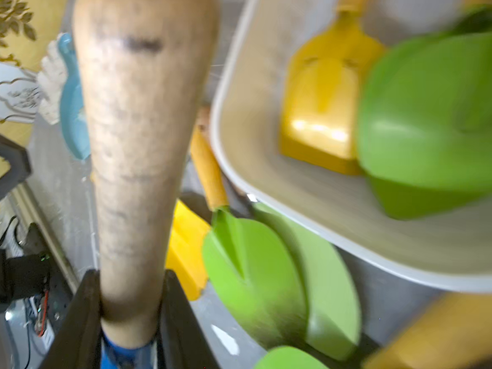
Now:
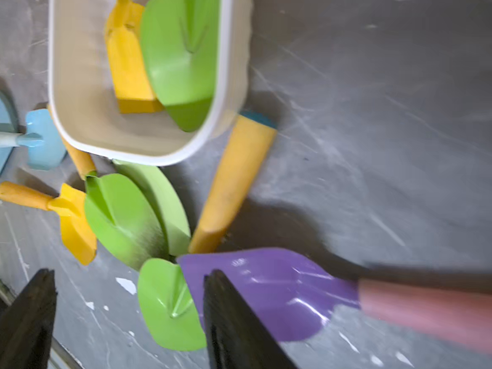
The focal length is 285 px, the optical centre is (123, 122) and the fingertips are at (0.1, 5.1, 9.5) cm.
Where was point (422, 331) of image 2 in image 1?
out of view
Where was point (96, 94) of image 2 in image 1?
[255, 121]
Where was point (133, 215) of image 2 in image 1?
[272, 279]
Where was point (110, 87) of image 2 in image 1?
[276, 120]
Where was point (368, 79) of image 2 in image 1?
out of view
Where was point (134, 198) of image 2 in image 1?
[279, 261]
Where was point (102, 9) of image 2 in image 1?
[295, 26]
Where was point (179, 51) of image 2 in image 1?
[439, 122]
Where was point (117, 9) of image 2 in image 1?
[332, 35]
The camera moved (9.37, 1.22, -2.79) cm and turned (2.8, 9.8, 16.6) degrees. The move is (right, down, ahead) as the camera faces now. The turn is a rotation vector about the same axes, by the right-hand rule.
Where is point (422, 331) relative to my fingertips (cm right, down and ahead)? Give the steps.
In image 1: out of view, so can't triangulate
Depth ≈ 14.0 cm
Right of the camera ≈ 14.8 cm
Down from the camera ≈ 9.6 cm
From the fingertips = (right, down, depth) - fingertips = (14.8, 9.6, 14.0) - (0.1, 5.1, 9.5) = (14.7, 4.5, 4.5) cm
Between the fingers? no
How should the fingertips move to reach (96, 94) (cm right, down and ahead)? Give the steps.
In image 1: (255, 121)
Lens distortion: small
With the camera's turn undone = (255, 121) rotated by (-2.8, -9.8, -16.6) degrees = (197, 106)
Parallax in x = 197 - 96 = 101 px
Pixels from centre = 197 - 123 = 74 px
Depth = (focal length · move right - pixels from centre · move ahead) / parallax = (285 · 9.37 - 74 · (-2.79)) / 101 = (2670.45 - (-206.46)) / 101 = 2876.91 / 101 = 28.5 cm
Right of the camera ≈ -2.7 cm
Down from the camera ≈ -2.6 cm
From the fingertips = (right, down, depth) - fingertips = (-2.7, -2.6, 28.5) - (0.1, 5.1, 9.5) = (-2.8, -7.7, 19.0) cm
Between the fingers? no
